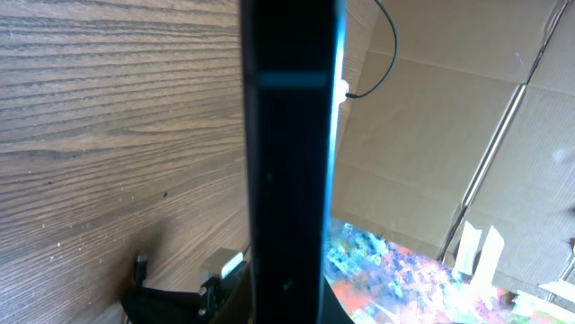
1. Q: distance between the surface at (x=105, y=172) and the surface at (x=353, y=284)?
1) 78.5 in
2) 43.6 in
2)
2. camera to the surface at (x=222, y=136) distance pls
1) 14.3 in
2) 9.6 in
1)
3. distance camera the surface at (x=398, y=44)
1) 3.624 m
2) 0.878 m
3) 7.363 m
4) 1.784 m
2)
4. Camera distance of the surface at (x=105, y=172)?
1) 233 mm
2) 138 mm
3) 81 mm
1)
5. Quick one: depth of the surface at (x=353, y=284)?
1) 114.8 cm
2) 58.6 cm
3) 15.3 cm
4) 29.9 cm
1)
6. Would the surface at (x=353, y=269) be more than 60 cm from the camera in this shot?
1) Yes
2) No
1)
